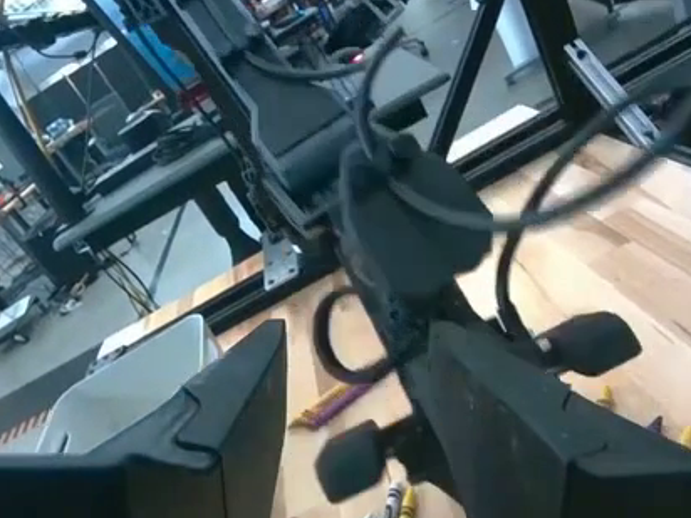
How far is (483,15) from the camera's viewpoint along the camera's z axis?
0.593 meters

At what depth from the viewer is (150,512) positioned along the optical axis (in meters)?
0.038

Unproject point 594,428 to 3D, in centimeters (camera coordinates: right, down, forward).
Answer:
(2.9, 2.0, 6.7)

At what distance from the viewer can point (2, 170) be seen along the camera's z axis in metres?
4.460

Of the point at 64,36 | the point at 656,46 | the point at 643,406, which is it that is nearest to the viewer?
the point at 643,406

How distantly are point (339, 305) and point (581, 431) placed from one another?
0.557m

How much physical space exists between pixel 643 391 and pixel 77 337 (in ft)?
11.841

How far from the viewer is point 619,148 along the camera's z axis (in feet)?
1.978

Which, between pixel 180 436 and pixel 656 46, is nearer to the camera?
pixel 180 436

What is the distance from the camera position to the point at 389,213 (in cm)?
24.9

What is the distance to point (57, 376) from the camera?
306.7 cm

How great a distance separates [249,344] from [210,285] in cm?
77.7

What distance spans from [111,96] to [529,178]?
541.3 centimetres

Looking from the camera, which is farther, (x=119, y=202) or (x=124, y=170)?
(x=124, y=170)

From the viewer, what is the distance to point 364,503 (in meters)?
0.392

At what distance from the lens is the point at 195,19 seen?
36.9 centimetres

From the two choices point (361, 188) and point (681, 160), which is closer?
point (361, 188)

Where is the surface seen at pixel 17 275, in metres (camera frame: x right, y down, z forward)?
(-2.860, 0.146, 4.534)

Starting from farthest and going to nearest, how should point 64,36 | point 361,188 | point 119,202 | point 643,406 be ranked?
point 64,36
point 119,202
point 643,406
point 361,188

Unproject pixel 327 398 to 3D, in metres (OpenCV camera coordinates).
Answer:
(-0.017, 0.125, 0.491)

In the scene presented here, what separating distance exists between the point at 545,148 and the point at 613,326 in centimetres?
42.8

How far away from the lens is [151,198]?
972 millimetres

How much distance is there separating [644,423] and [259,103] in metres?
0.312
